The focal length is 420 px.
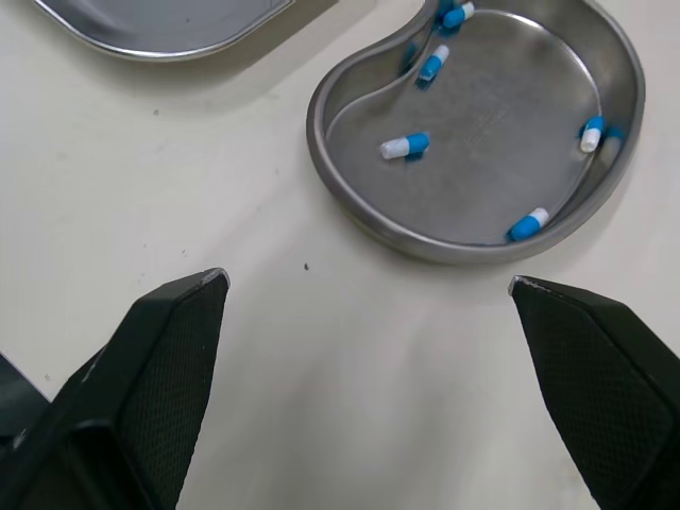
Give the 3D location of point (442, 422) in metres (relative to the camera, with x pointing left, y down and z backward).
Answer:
(-0.034, 0.056, -0.142)

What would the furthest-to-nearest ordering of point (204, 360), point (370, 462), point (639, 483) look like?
point (370, 462) → point (204, 360) → point (639, 483)

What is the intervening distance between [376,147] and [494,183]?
53 mm

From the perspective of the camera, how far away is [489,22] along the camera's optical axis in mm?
213

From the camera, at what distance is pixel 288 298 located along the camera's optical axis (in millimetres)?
156

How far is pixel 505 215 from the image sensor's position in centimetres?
17.2

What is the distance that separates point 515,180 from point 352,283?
8.6cm

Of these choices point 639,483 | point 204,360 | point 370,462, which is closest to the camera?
point 639,483

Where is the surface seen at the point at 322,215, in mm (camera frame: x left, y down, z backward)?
(8, -18, -171)

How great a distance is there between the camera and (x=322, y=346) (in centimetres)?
15.0

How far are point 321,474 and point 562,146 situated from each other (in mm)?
172

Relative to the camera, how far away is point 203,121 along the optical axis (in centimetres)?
18.0

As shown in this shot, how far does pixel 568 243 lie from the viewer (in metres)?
0.18

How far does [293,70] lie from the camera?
0.19m

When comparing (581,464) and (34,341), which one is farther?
(34,341)

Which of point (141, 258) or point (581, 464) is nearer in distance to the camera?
point (581, 464)

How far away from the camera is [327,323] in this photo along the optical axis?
6.06 inches

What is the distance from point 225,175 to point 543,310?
0.433 ft

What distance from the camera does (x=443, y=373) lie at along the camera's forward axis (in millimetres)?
149

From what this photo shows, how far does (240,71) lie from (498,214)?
13.0cm

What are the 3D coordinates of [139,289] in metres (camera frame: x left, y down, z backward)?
(0.073, 0.011, -0.150)

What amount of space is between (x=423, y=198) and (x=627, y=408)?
12.0cm

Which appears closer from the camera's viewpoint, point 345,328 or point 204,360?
point 204,360
